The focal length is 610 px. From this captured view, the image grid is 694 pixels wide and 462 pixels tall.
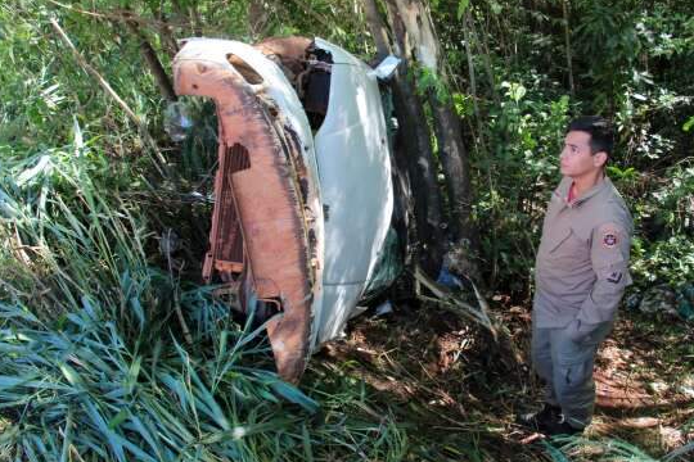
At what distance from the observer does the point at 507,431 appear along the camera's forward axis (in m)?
2.84

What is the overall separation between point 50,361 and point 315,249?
1.16 metres

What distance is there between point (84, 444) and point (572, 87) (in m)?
3.88

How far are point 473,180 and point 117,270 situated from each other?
212 centimetres

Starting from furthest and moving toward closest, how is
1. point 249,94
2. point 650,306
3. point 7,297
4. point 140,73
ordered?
point 140,73, point 650,306, point 7,297, point 249,94

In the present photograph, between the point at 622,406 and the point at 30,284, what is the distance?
9.91 ft

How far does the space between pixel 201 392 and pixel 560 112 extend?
2592mm

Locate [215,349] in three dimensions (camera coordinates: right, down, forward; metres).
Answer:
(-0.56, 0.50, 2.63)

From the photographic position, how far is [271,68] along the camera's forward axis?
2.61 metres

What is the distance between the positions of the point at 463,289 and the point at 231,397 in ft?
4.99

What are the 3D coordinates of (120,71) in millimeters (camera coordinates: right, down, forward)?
(-1548, -1094, 4232)

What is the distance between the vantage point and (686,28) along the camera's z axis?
444cm

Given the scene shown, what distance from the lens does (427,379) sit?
3.10 meters

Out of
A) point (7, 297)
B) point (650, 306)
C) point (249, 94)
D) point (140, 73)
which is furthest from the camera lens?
point (140, 73)

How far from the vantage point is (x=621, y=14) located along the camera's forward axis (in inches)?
175

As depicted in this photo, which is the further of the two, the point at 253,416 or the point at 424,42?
the point at 424,42

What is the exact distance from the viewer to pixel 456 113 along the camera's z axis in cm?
351

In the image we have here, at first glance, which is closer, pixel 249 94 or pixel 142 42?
pixel 249 94

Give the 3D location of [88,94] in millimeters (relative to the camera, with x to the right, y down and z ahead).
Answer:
(-1720, -910, 4126)

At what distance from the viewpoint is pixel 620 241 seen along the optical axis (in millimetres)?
2355

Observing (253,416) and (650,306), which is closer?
(253,416)

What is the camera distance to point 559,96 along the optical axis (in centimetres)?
438

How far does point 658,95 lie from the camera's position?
4.41 metres
